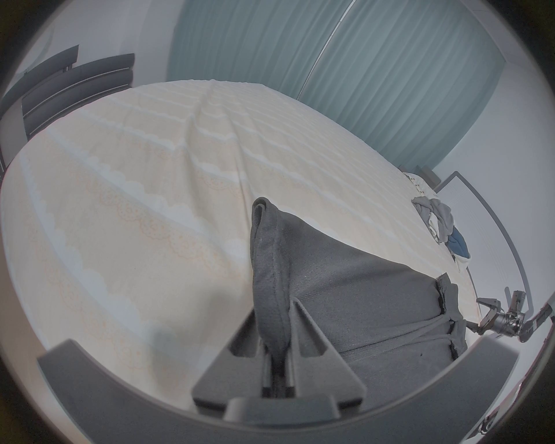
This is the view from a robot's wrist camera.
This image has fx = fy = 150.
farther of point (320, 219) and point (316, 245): point (320, 219)
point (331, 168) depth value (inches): 11
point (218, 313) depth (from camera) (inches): 3
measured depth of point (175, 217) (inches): 4
